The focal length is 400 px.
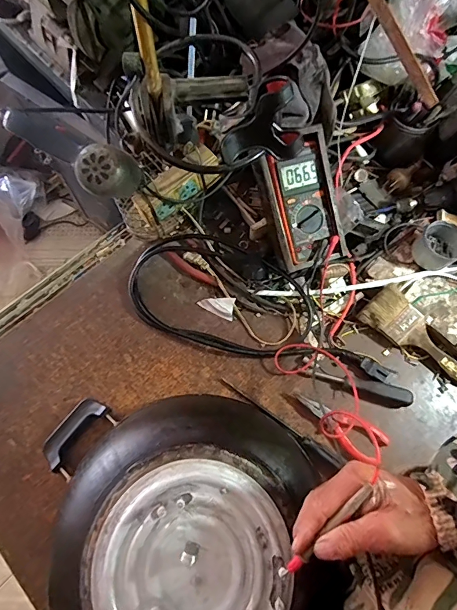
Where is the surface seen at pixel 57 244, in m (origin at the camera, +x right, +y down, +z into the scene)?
(-0.693, -0.245, 1.599)

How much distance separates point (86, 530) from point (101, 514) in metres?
0.022

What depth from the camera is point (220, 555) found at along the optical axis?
0.402m

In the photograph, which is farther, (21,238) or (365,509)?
(21,238)

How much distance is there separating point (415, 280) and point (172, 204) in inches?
15.55

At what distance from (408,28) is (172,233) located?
469 mm

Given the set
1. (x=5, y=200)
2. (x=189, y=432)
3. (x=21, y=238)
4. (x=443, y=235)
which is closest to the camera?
(x=189, y=432)

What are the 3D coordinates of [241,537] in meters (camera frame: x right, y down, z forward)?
(0.014, 0.238, 0.410)

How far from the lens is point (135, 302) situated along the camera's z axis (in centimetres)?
63.4

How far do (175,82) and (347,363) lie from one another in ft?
1.491

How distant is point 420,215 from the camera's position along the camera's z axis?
0.673m

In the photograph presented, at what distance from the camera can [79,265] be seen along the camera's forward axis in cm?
67.5

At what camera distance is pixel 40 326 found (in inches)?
24.47

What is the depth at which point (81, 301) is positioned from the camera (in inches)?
25.18

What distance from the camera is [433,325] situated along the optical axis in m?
0.609

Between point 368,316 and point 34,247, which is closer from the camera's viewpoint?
point 368,316

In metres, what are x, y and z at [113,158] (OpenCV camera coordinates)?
(-0.127, -0.162, 0.436)

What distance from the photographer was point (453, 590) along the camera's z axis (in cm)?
33.2

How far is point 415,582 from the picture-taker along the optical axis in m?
0.352

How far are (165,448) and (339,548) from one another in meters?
0.204

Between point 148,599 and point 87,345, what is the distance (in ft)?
1.148

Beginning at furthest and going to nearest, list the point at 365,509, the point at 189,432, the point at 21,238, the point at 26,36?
the point at 21,238 → the point at 26,36 → the point at 189,432 → the point at 365,509

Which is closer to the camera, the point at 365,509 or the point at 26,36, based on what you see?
the point at 365,509
